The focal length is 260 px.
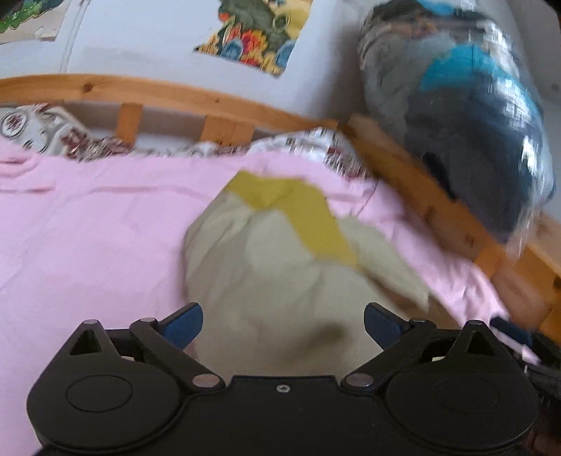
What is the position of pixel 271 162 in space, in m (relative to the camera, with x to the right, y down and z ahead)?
(-0.022, -0.144, 0.468)

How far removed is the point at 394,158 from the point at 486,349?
562mm

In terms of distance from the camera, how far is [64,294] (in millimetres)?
185

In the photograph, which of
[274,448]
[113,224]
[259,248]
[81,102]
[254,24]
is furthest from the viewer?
[254,24]

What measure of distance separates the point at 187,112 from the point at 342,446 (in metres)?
0.591

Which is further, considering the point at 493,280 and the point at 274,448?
the point at 493,280

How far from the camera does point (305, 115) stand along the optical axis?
677 mm

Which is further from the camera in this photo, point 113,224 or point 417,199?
point 417,199

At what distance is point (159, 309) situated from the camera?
0.233 metres

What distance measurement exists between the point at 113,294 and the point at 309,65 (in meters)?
0.688

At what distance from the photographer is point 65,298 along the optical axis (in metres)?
0.182

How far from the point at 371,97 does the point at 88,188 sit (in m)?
0.590

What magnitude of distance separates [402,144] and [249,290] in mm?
454

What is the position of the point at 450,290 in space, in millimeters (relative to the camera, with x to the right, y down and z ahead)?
(280, 82, 371)

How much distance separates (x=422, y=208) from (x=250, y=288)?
1.428 feet

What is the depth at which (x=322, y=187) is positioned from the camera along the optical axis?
0.435 m

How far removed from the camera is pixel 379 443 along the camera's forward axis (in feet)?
0.124

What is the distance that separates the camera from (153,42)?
39.2 centimetres

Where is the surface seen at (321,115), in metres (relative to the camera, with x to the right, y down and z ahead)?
(0.110, -0.366, 0.701)

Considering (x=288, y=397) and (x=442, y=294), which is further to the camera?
(x=442, y=294)

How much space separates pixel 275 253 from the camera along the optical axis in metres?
0.239

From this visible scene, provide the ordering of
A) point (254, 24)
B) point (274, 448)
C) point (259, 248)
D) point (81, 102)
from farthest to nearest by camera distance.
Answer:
point (254, 24)
point (81, 102)
point (259, 248)
point (274, 448)

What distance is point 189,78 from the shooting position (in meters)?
0.485
